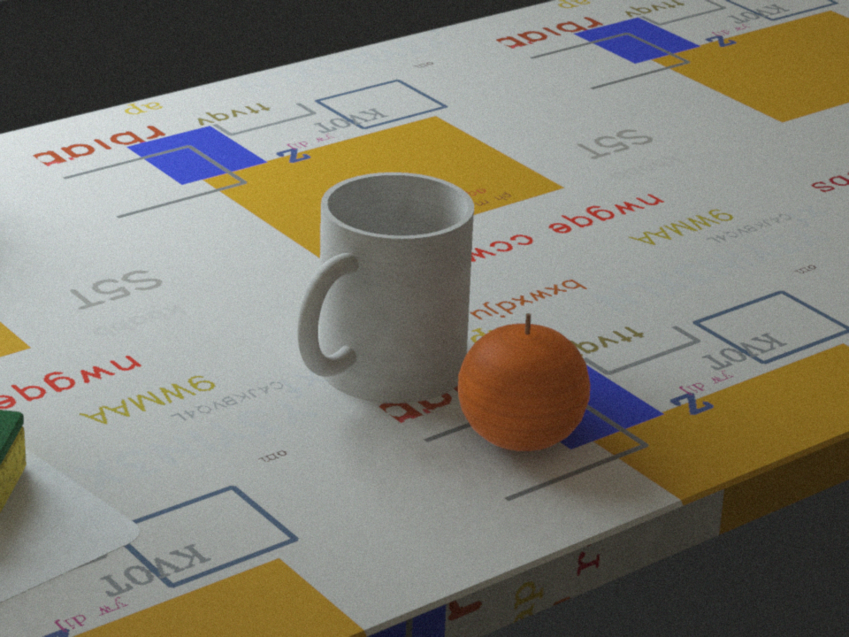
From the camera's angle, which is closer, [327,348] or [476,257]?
[327,348]

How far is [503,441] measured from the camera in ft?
3.482

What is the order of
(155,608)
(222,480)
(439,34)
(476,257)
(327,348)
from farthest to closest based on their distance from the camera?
1. (439,34)
2. (476,257)
3. (327,348)
4. (222,480)
5. (155,608)

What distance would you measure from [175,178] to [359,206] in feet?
0.751

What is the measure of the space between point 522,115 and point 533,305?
0.833 feet

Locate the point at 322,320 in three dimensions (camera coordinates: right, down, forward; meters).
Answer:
(-0.050, 0.001, 1.124)

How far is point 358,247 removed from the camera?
108.1 cm

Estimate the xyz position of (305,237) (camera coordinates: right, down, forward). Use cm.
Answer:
(-6.6, -4.5, 127.3)

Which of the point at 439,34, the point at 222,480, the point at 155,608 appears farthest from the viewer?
the point at 439,34

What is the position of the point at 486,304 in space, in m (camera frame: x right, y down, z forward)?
(0.033, -0.007, 1.210)

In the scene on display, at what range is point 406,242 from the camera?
1.075m

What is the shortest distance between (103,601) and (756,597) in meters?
1.484

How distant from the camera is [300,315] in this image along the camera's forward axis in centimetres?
107.0

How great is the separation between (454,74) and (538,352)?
47.1 centimetres

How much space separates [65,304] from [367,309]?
0.189 m

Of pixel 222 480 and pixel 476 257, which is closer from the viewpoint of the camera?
pixel 222 480

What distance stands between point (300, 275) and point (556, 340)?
0.704 feet

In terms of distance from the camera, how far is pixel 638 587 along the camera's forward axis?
7.764 feet

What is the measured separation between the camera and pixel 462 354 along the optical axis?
1130 millimetres

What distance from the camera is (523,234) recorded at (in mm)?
1286

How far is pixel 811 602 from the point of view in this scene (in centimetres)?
235.5

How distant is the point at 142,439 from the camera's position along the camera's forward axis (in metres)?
1.079

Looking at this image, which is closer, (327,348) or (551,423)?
(551,423)
